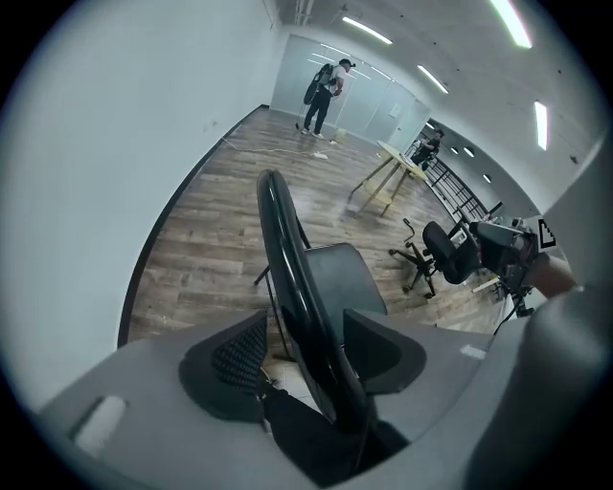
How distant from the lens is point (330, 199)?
59.06 inches

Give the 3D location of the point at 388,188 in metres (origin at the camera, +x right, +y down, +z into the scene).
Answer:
(1.441, -0.963, 2.240)

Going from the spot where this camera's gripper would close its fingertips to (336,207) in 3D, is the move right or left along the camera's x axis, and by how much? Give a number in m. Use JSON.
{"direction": "right", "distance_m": 0.312}

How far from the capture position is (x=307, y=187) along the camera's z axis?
4.895 ft

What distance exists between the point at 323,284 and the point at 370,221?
126.1 centimetres

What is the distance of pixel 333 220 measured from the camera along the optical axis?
52.35 inches

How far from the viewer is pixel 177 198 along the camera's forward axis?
0.915m

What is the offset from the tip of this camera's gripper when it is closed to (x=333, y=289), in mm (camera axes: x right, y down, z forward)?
(94, 116, 398)

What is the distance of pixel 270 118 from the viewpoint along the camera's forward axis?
8.826 ft

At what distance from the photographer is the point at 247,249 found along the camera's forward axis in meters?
0.919

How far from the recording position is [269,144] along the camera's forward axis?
5.997 ft

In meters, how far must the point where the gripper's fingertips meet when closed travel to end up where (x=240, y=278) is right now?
0.815

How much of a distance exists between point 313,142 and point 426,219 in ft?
8.241

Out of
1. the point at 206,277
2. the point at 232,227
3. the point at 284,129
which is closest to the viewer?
the point at 206,277

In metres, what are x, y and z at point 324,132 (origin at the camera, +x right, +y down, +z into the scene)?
(0.453, -2.719, 3.033)

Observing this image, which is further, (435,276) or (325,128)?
(325,128)

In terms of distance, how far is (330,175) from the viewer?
1798 mm

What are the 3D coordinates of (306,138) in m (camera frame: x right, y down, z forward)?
(0.005, -1.991, 2.395)

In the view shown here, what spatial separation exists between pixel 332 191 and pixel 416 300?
4.664ft

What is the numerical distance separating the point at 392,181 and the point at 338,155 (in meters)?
1.194

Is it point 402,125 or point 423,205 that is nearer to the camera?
point 423,205

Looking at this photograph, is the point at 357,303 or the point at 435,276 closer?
the point at 357,303

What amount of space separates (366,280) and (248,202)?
3.435 ft

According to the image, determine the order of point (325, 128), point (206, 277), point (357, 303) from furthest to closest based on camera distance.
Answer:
point (325, 128)
point (206, 277)
point (357, 303)

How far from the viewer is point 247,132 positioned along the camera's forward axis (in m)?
1.910

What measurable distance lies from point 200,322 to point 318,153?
8.110 feet

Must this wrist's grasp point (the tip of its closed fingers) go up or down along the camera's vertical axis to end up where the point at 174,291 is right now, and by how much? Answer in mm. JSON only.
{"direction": "down", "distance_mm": 220}
